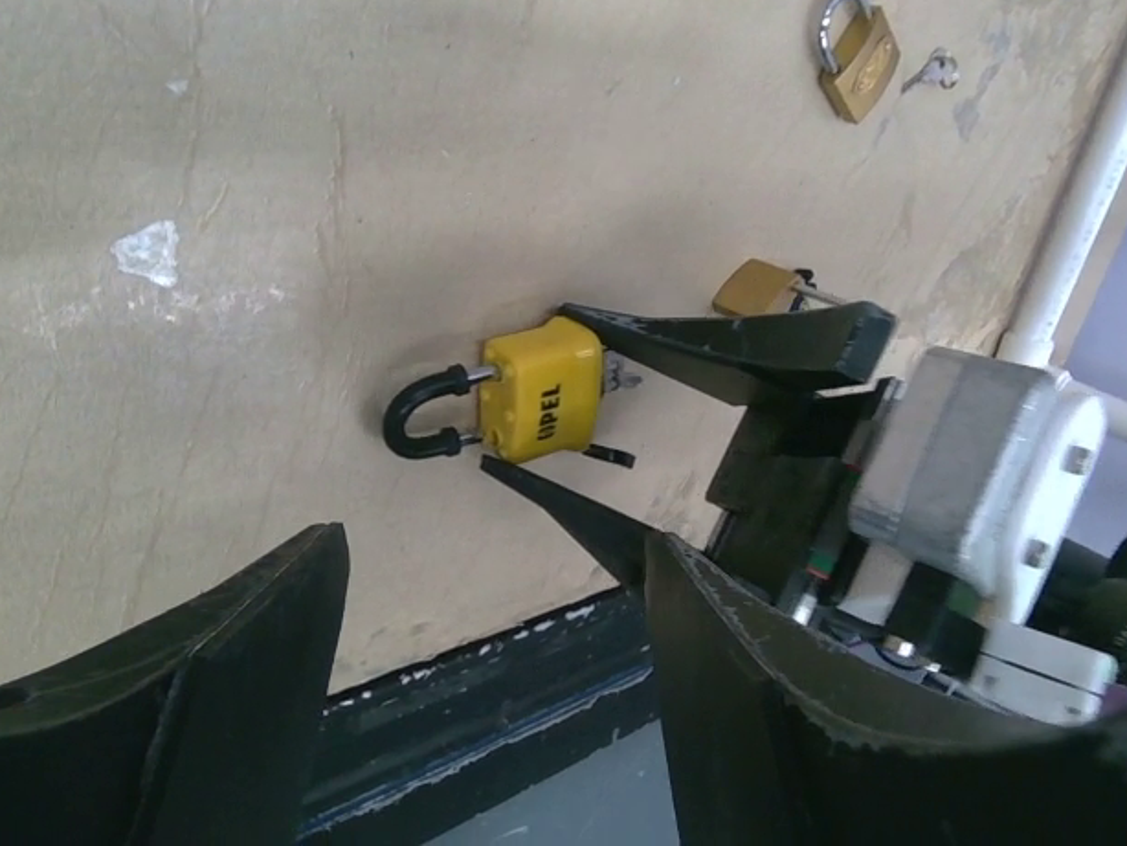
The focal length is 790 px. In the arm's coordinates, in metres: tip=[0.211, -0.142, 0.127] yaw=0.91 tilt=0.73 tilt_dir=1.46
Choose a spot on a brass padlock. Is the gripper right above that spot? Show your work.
Brass padlock: at (861, 61)
Spot straight below the gripper: (261, 343)
Gap right in the image ≈ 0.262 m
Gap up in the image ≈ 0.069 m
Image right, in the arm's axes = (cos(yaw), sin(yaw)) = (cos(0.91), sin(0.91)) = (0.614, 0.790)
Image up, in the arm's axes = (-sin(yaw), cos(yaw)) = (-0.790, 0.614)
Move = gap right · image right + gap up · image up = 0.262 · (0.614, 0.790) + 0.069 · (-0.790, 0.614) = (0.106, 0.249) m
Goal = tip + move = (0.211, -0.142) + (0.106, 0.249) = (0.317, 0.107) m
Distance to move = √(0.106² + 0.249²) = 0.271 m
Lined up (within 0.02 m)? 0.271 ≥ 0.02, so no
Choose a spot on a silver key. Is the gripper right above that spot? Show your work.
Silver key: at (942, 70)
Spot straight below the gripper: (261, 343)
Gap right in the image ≈ 0.349 m
Gap up in the image ≈ 0.062 m
Image right, in the arm's axes = (cos(yaw), sin(yaw)) = (cos(0.91), sin(0.91)) = (0.614, 0.790)
Image up, in the arm's axes = (-sin(yaw), cos(yaw)) = (-0.790, 0.614)
Move = gap right · image right + gap up · image up = 0.349 · (0.614, 0.790) + 0.062 · (-0.790, 0.614) = (0.165, 0.314) m
Goal = tip + move = (0.211, -0.142) + (0.165, 0.314) = (0.376, 0.172) m
Distance to move = √(0.165² + 0.314²) = 0.355 m
Lined up (within 0.02 m)? 0.355 ≥ 0.02, so no
